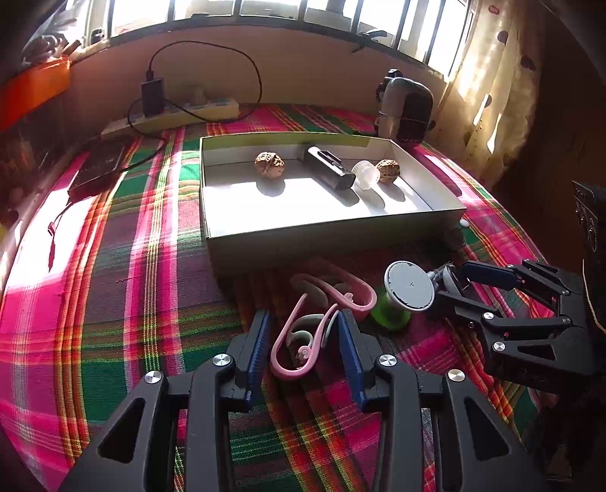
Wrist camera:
(1) Please report the distance between the lens and the shallow white box near (333,231). Measure in cm. Leave out the unit.
Solution: 14.6
(2) What is the depth value of the pink ear-hook earphone near (290,360)? Measure in cm. Leave out the unit.
Solution: 11.6
(3) How far back from the lens is the spot at pixel (196,232)? Measure in cm. Leave out the unit.
Solution: 16.4
(4) Tell me: the spot at pixel (453,272) or the spot at pixel (138,379), which is nearer the camera?
Solution: spot at pixel (138,379)
(5) What depth does the camera see the spot at pixel (488,311) at? Measure in cm. Leave out the unit.
Solution: 11.0
